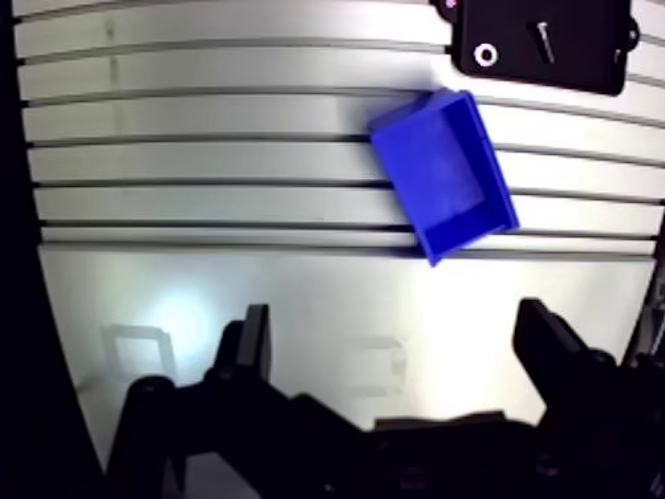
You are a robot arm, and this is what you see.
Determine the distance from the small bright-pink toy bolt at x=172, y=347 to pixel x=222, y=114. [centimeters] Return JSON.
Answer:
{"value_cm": null}
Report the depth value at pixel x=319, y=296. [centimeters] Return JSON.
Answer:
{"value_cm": 59.0}
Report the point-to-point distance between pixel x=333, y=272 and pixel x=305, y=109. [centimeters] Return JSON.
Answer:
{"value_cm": 18.5}
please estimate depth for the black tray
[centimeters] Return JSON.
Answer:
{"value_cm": 49.2}
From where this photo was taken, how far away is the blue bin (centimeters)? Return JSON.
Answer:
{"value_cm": 53.8}
